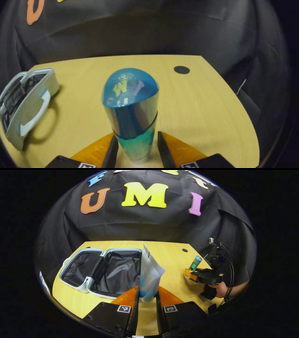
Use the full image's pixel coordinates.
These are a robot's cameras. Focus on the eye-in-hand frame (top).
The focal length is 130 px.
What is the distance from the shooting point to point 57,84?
27.8 centimetres

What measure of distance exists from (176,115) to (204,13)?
432mm

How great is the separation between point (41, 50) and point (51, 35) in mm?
122

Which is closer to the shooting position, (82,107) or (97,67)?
(82,107)

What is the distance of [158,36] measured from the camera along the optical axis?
45.5 cm

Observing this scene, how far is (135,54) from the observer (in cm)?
51.7

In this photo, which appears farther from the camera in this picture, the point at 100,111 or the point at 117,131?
the point at 100,111

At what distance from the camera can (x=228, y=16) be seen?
0.373m

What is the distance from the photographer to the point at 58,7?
35.2 cm

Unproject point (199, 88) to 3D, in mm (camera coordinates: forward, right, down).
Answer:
(307, 129, 13)

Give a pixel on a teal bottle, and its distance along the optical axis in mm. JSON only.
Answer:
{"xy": [131, 112], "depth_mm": 72}

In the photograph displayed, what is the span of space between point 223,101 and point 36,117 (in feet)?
1.285

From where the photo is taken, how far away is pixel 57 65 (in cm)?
47.8

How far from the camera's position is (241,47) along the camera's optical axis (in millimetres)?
458

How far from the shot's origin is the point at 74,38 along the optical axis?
46.5cm

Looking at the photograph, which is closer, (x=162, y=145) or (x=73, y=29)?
(x=162, y=145)

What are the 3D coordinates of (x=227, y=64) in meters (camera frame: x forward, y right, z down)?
(0.527, 0.386, -0.104)

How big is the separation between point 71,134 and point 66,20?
53.8cm
